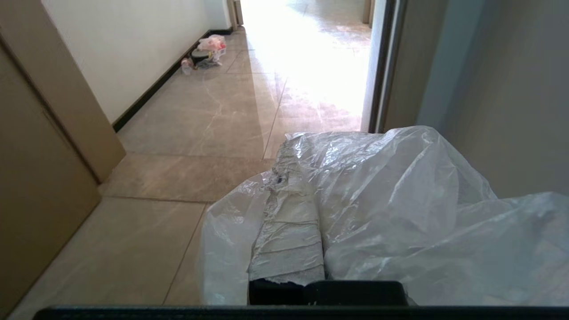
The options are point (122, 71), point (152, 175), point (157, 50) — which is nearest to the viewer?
point (152, 175)

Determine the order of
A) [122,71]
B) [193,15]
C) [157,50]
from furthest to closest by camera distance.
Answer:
[193,15]
[157,50]
[122,71]

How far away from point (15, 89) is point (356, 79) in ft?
4.793

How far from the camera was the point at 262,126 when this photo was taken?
53.15 inches

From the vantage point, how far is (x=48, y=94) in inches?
33.93

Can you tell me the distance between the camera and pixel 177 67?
193.8 centimetres

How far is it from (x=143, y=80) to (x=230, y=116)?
0.588 metres

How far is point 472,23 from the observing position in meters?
0.547

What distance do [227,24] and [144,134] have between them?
1.467 meters

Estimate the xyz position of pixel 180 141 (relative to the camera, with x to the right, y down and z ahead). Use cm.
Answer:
(-46.9, -9.0, 130.3)

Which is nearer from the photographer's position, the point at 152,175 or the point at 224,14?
the point at 152,175

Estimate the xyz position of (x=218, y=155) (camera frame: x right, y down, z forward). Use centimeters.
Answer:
(-27.7, -2.4, 120.7)

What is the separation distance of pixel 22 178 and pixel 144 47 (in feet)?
3.497

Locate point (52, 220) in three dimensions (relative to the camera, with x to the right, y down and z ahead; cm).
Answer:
(-70.0, 17.8, 86.4)

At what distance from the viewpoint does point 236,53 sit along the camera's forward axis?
2095 millimetres

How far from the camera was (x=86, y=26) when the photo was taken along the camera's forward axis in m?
1.215

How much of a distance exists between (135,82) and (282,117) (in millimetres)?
827

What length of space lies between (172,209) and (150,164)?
0.953ft

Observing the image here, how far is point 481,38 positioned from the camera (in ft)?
1.719

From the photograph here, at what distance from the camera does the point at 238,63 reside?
194.5 cm

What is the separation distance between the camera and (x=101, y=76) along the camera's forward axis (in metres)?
1.303

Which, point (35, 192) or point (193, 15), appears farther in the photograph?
point (193, 15)

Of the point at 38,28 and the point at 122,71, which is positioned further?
the point at 122,71
